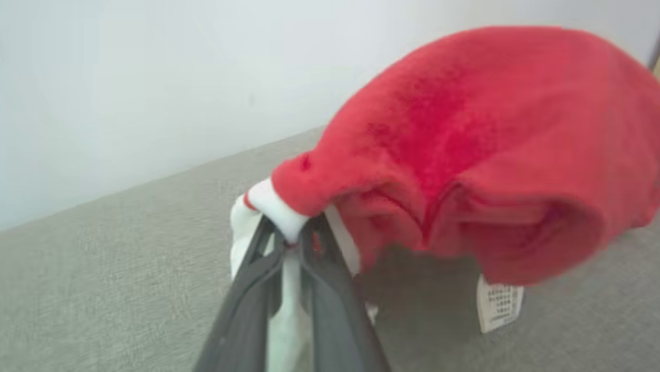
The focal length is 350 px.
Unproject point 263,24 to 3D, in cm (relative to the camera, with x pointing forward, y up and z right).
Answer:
(48.9, 22.6, -9.3)

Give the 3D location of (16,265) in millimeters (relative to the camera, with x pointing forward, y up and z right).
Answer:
(229, -60, -236)

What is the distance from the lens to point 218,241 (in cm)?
24.7

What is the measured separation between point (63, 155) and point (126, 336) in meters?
0.357

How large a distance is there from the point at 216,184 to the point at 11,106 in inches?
11.39

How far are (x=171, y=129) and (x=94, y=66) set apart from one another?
122 mm

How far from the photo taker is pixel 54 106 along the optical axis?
390 mm

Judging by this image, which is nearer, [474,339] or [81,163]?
[474,339]

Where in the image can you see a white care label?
(499,304)

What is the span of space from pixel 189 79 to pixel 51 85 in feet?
0.544

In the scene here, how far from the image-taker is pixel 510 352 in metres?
0.177

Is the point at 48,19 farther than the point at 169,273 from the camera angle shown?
Yes

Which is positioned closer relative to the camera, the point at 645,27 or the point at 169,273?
the point at 169,273

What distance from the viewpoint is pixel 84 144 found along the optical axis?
42.7cm

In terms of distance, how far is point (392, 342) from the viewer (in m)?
0.181

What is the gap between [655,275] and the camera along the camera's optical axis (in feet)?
0.702

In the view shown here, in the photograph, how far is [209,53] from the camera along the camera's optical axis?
467 mm

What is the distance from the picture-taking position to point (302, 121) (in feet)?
1.941
